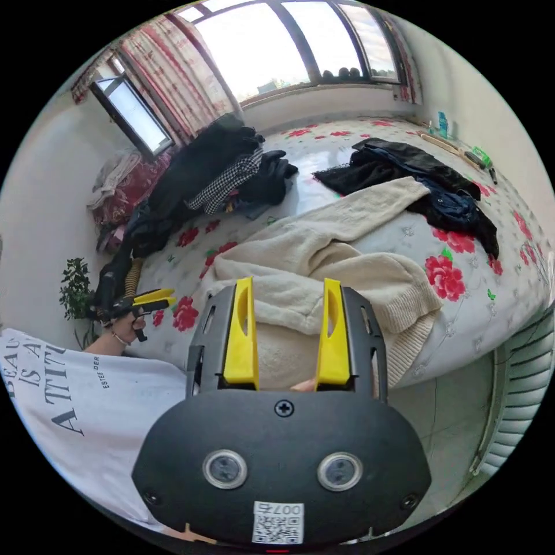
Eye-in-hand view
**Question:** Figure out whether the spot at pixel 293,205 or the spot at pixel 278,143 is nearer the camera.
**Answer:** the spot at pixel 293,205

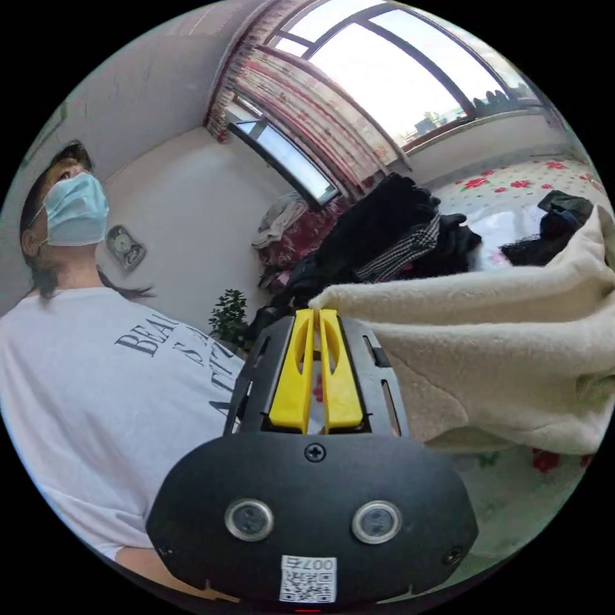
**Question:** Figure out whether the spot at pixel 306,295 or the spot at pixel 167,237 is nearer the camera.
**Answer:** the spot at pixel 306,295

